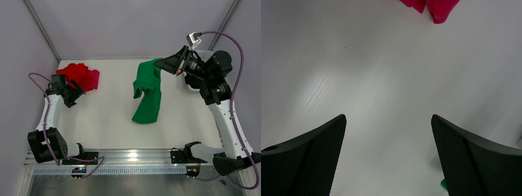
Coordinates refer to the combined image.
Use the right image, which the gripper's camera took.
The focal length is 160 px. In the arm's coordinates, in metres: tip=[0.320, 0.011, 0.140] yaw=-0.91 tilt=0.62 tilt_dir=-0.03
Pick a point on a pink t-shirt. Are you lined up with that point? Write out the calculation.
Pink t-shirt: pixel (440, 8)
Spot straight below the gripper: (355, 80)
Gap right in the image ≈ 0.113 m
Gap up in the image ≈ 0.103 m
Image right, in the arm's axes = (cos(yaw), sin(yaw)) = (cos(-0.91), sin(-0.91)) = (0.614, -0.790)
Image up, in the arm's axes = (-sin(yaw), cos(yaw)) = (0.790, 0.614)
Move = gap right × image right + gap up × image up = 0.113 × (0.614, -0.790) + 0.103 × (0.790, 0.614) = (0.151, -0.026) m
Goal = tip + move = (0.320, 0.011) + (0.151, -0.026) = (0.471, -0.015) m
Length of the move = √(0.151² + (-0.026)²) = 0.153 m
Lined up (within 0.02 m)? 0.153 ≥ 0.02, so no
